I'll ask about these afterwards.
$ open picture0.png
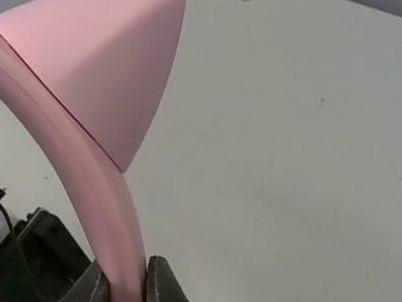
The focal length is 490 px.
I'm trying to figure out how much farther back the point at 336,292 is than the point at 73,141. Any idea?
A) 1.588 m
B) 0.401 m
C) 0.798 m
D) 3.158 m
B
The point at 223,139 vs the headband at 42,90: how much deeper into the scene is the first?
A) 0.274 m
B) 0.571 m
B
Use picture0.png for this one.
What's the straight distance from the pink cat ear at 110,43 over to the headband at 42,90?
0.021 m
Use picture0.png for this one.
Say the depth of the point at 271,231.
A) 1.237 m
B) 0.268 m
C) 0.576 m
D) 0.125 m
C
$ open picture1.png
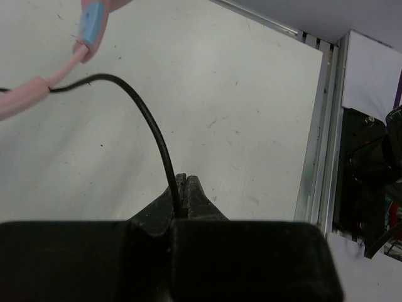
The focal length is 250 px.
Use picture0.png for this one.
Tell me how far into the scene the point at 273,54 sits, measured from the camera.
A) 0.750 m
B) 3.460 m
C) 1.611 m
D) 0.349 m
A
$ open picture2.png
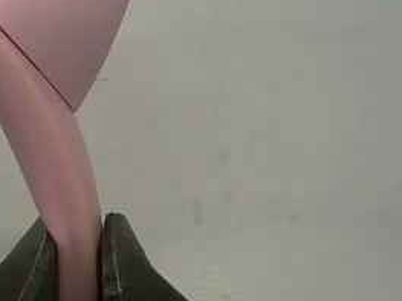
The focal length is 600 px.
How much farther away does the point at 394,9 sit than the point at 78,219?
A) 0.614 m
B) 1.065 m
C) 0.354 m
C
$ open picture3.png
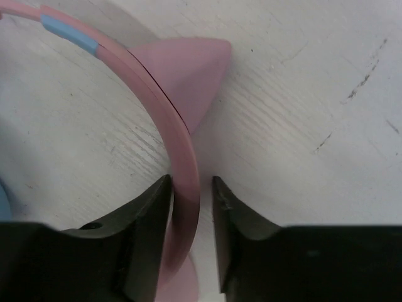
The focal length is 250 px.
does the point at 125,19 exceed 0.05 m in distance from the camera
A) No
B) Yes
B
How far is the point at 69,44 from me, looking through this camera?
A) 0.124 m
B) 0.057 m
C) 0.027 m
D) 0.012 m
A
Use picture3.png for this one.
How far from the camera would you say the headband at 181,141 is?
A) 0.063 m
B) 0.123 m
B
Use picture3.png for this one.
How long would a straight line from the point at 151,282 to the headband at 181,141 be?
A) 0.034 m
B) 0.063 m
B
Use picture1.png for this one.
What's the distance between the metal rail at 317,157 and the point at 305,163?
0.027 m
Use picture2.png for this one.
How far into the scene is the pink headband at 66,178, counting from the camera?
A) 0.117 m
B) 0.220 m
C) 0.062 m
A
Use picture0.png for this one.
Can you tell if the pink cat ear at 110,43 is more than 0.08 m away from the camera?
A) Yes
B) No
A
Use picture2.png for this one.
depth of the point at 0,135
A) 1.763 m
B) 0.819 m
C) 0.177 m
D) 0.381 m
D
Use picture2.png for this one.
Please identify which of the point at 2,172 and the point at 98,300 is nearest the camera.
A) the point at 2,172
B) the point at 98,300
B
